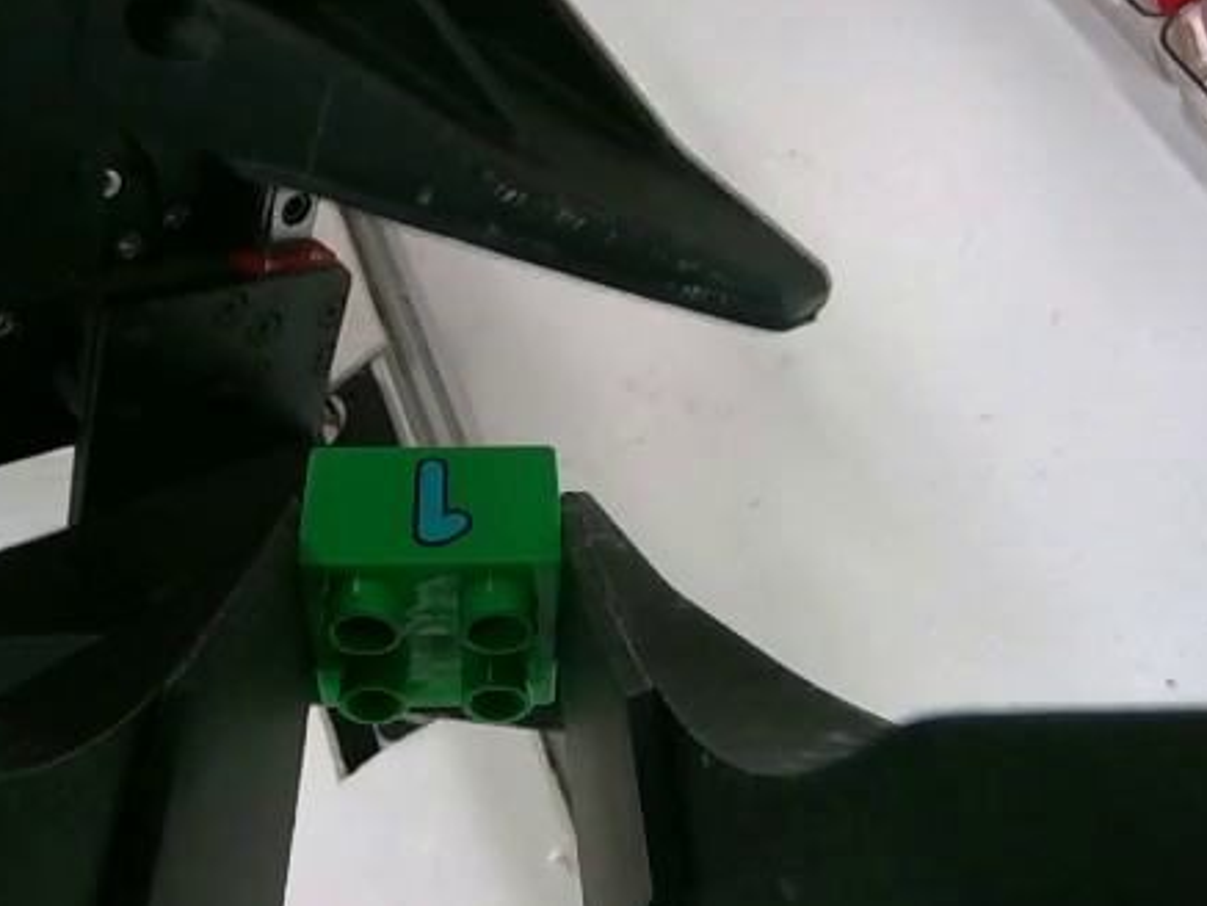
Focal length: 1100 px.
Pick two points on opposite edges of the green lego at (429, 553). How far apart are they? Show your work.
Actual size: about 3.4 cm
Edges: (429, 448), (429, 708)
Apparent size = 708 - 448 = 260 px
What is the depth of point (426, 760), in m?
0.557
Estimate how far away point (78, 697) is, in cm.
8.1
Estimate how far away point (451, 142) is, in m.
0.120
